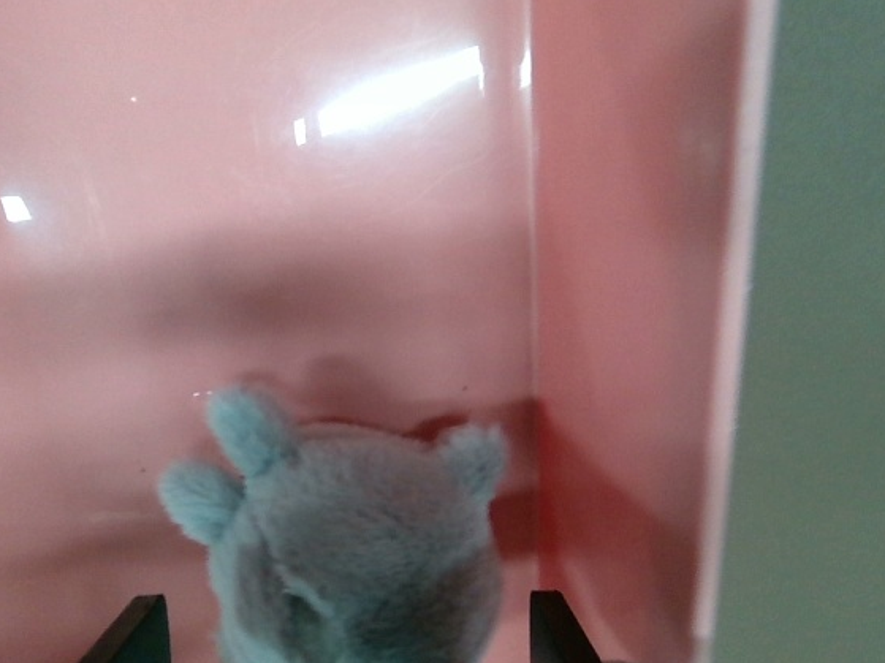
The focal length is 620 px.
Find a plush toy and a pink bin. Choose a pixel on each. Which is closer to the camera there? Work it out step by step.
Plush toy: at (357, 579), depth ≈ 14.7 cm
Pink bin: at (402, 212), depth ≈ 18.2 cm
Comparison: 14.7 < 18.2
Answer: plush toy
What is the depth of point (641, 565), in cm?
13.7
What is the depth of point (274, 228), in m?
0.184
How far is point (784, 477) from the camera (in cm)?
21.2
